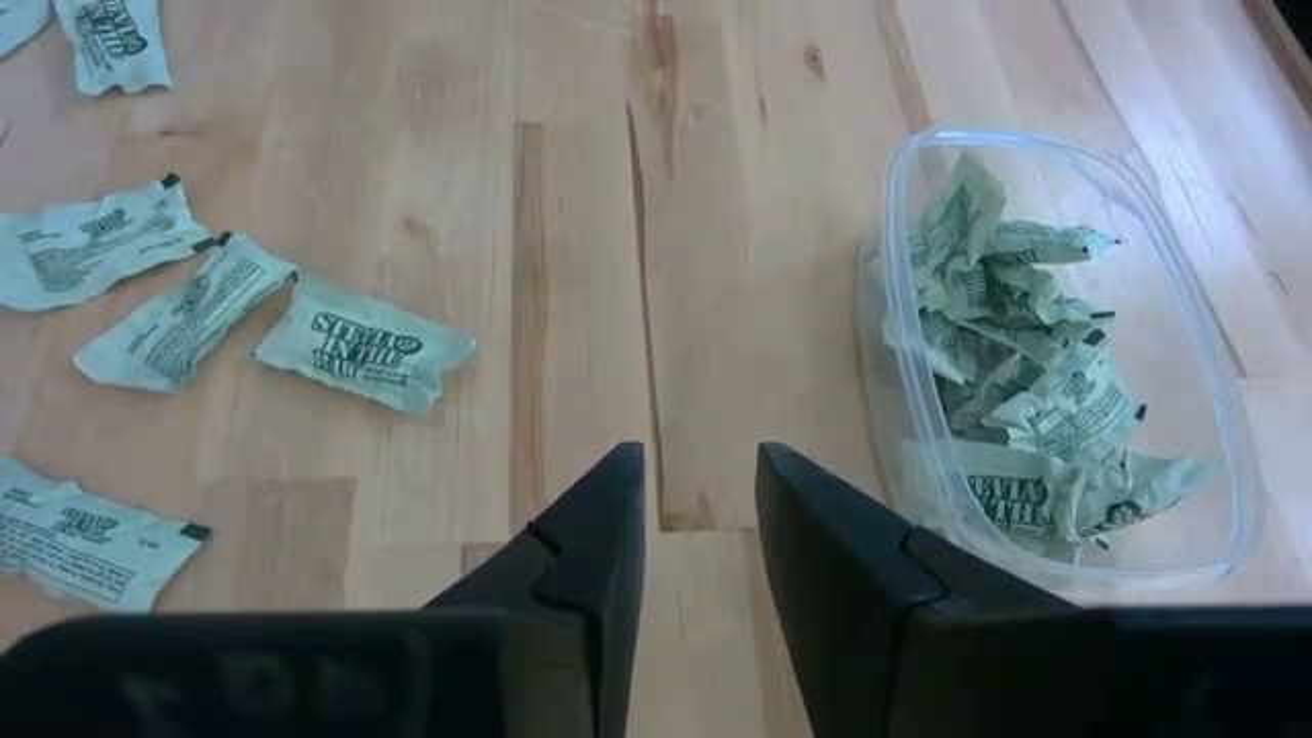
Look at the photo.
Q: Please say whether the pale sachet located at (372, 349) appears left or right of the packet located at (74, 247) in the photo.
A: right
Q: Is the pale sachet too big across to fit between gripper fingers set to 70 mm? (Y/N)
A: N
